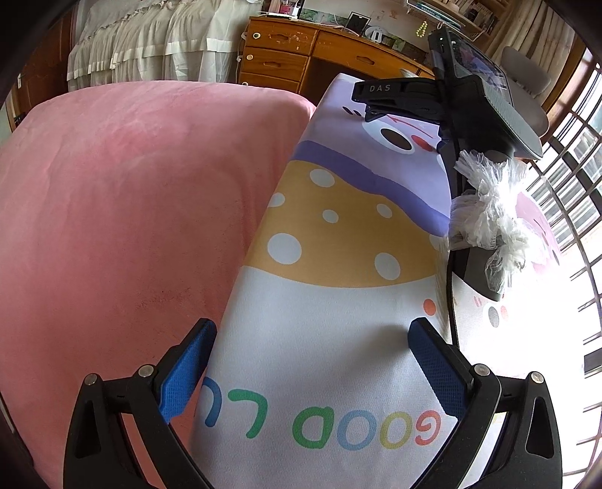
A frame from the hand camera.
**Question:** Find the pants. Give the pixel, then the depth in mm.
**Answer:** Not visible.

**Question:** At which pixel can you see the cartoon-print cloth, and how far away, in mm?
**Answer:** [339, 300], 117 millimetres

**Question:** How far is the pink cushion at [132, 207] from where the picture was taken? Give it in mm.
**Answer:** 269

